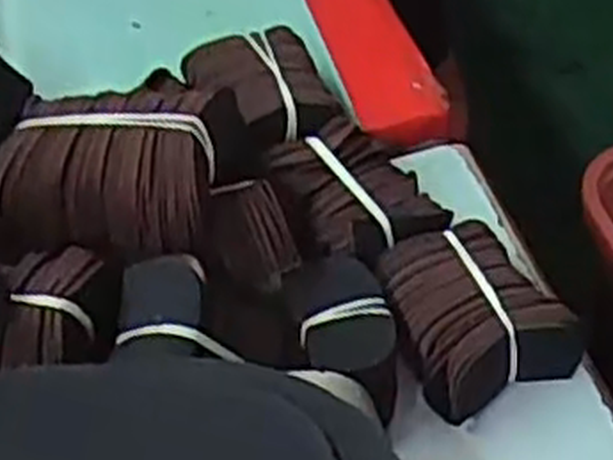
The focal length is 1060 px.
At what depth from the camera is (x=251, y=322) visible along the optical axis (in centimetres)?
54.6

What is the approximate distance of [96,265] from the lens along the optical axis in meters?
0.501

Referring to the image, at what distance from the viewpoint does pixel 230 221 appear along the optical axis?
1.787 ft

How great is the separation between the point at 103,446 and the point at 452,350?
0.197 metres

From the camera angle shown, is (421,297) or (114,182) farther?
(421,297)

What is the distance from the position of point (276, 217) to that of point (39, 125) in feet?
0.390

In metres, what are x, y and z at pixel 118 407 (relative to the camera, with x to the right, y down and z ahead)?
(-0.068, 0.066, 0.415)

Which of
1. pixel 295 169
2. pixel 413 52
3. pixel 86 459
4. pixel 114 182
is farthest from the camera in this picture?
pixel 413 52

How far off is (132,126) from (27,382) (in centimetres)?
13.7

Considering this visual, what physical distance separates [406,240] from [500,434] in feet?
0.384

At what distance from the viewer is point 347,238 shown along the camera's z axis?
22.52 inches

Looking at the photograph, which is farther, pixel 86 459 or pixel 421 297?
pixel 421 297

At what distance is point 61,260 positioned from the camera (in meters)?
0.497

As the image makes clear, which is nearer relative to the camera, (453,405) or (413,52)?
(453,405)

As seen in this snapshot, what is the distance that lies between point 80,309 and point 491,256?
0.214 m

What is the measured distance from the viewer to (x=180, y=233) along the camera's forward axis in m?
0.512

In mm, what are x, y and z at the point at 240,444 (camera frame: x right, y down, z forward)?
(-23, 78, 401)

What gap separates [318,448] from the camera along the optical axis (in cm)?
40.0

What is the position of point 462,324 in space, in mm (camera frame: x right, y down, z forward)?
(81, 49, 545)

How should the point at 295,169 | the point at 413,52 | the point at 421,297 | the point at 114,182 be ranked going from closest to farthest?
1. the point at 114,182
2. the point at 421,297
3. the point at 295,169
4. the point at 413,52

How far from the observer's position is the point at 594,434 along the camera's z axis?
0.549 metres

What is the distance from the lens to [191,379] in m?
0.423

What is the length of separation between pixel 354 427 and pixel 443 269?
0.601 ft
